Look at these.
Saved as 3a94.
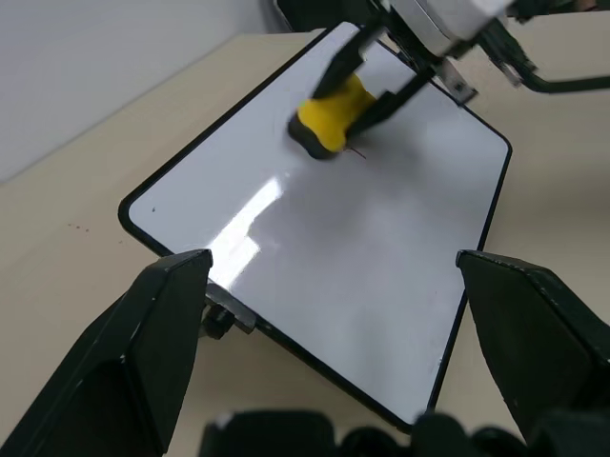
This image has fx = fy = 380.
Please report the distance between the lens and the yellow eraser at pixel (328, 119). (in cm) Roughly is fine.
About 25 centimetres.
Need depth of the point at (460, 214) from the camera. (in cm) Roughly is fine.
Estimated at 29 centimetres.
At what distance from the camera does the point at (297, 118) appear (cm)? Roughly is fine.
Somewhere near 25 centimetres.
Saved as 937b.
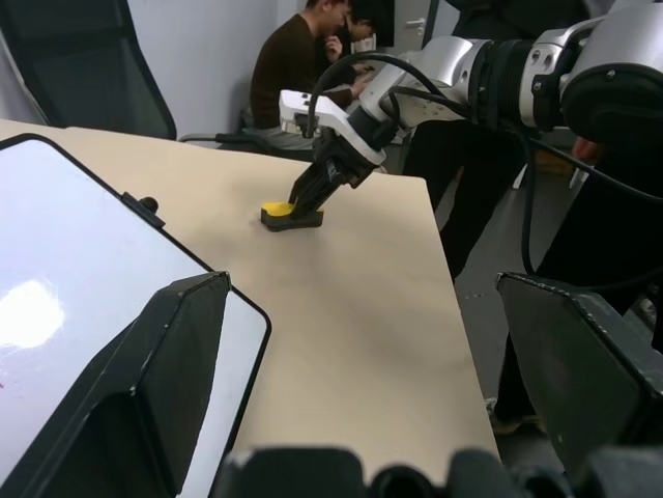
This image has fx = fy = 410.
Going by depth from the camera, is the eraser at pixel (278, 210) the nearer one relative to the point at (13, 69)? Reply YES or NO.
YES
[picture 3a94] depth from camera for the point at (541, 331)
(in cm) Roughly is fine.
Roughly 7 centimetres from the viewpoint.
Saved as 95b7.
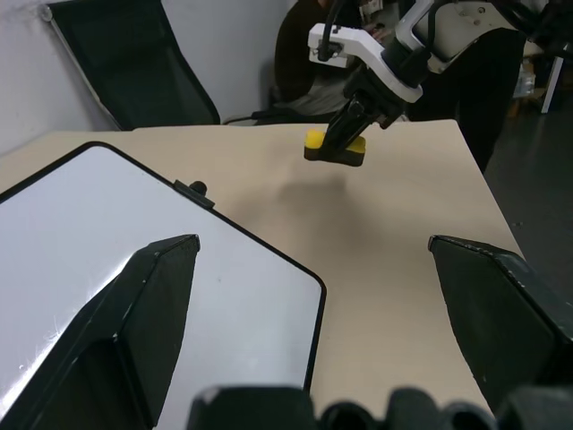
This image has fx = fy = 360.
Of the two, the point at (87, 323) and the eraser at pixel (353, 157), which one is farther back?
The eraser at pixel (353, 157) is further.
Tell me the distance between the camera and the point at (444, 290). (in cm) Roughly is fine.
10 centimetres, roughly.
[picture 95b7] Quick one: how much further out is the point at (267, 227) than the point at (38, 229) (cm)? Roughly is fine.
Approximately 17 centimetres.
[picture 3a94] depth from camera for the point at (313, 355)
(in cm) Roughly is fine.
Maybe 20 centimetres.
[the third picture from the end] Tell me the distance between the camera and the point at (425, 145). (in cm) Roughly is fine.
About 31 centimetres.
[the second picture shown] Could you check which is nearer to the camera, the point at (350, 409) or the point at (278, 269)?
Should be the point at (350, 409).
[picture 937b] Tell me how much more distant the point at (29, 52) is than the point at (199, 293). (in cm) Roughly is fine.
71 centimetres more distance.
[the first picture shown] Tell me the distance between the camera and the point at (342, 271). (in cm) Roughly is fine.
Maybe 23 centimetres.
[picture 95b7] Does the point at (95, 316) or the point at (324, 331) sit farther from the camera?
The point at (324, 331), by depth.
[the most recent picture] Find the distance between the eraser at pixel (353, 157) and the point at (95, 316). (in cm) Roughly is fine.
It comes to 35 centimetres.
